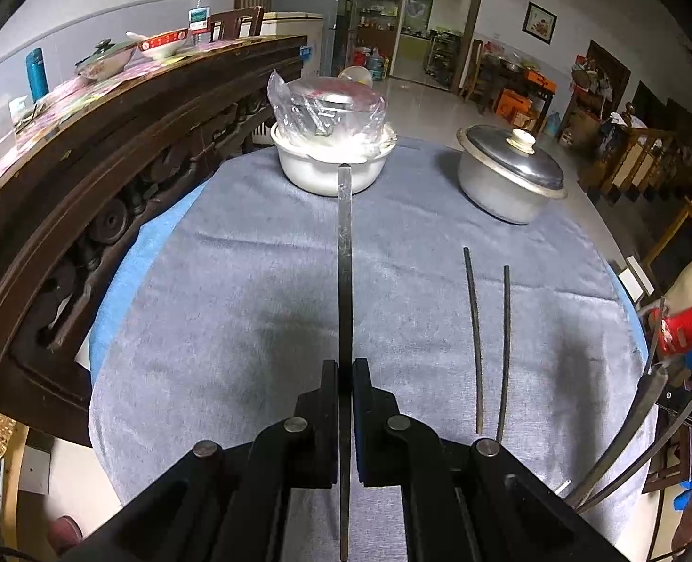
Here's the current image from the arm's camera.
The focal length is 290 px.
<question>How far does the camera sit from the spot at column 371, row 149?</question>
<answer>337 mm</answer>
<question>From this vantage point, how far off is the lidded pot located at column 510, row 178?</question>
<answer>350 mm</answer>
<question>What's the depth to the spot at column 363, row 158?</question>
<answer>332 mm</answer>
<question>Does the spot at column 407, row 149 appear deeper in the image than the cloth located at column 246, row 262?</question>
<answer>yes</answer>
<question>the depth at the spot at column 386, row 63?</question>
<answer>3238 mm</answer>
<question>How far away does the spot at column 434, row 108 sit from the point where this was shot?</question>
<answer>2752 mm</answer>
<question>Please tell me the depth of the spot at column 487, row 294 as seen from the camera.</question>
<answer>330 mm</answer>
